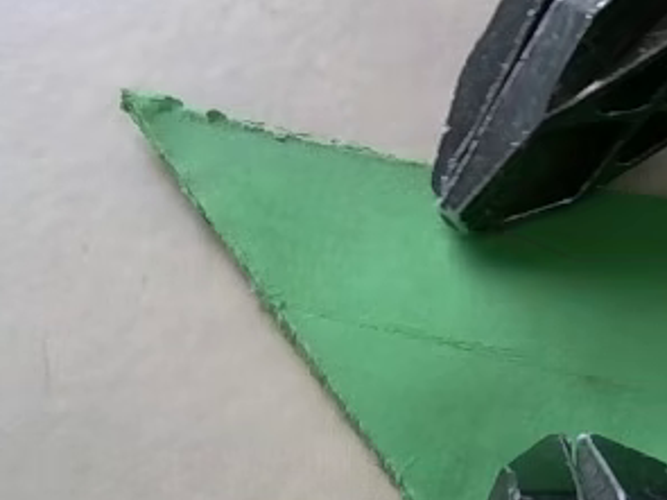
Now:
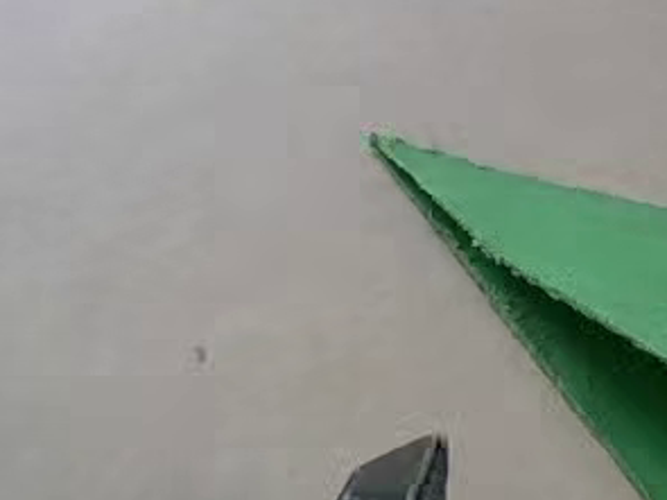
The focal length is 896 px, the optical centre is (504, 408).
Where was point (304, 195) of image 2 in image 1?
[30, 128]
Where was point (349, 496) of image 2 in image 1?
on the gripper
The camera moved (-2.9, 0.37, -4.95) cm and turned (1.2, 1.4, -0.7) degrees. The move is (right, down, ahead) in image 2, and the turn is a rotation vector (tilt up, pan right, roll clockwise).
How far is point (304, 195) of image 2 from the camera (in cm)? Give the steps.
In image 1: (30, 128)
Lens distortion: small
Without the rotation = (30, 128) rotated by (-1.2, -1.4, 0.7) degrees = (8, 139)
Disparity in x = 8 - 304 = -296 px
Pixels from centre = 8 - 504 = -496 px
Depth = (focal length * move right - pixels from centre * move ahead) / disparity = (896 * (-2.9) - (-496) * (-4.95)) / (-296) = (-2598.4 - 2455.2) / (-296) = -5053.6 / (-296) = 17.1 cm
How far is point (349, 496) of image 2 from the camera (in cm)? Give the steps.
In image 1: it moves with the camera, so can't triangulate
Depth by eye ≈ 7.9 cm
